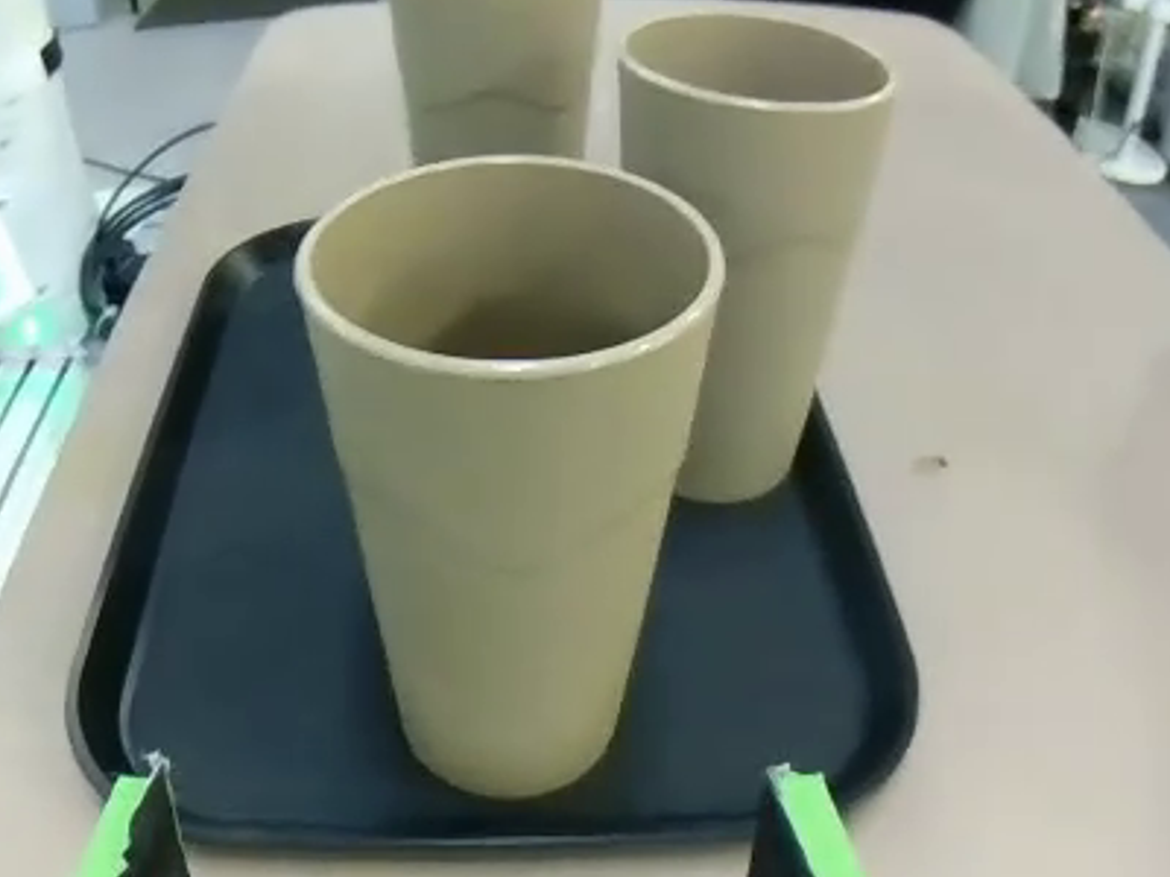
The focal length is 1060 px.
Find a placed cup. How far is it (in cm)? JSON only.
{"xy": [507, 308], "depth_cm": 26.3}
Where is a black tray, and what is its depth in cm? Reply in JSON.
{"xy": [235, 659], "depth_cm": 33.7}
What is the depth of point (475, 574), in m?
0.220
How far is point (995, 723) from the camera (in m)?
0.303
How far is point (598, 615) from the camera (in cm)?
23.8
